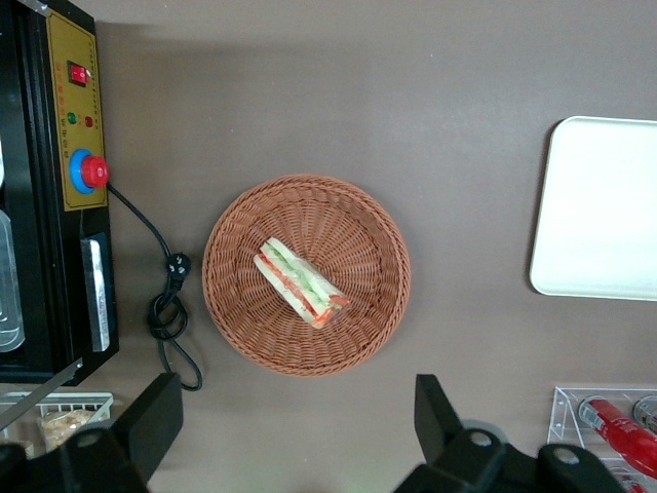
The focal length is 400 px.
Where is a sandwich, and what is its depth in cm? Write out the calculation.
Pixel: (301, 282)
Endpoints: (283, 297), (311, 266)
Apparent size = √((311 - 283)² + (297 - 266)²) = 42 px
Physical size ≈ 5.5 cm
Distance from the camera = focal length × physical size / apparent size = 400 × 5.5 / 42 = 52.4 cm
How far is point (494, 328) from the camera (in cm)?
63.1
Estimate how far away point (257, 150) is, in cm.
57.9
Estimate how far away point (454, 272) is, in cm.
61.4
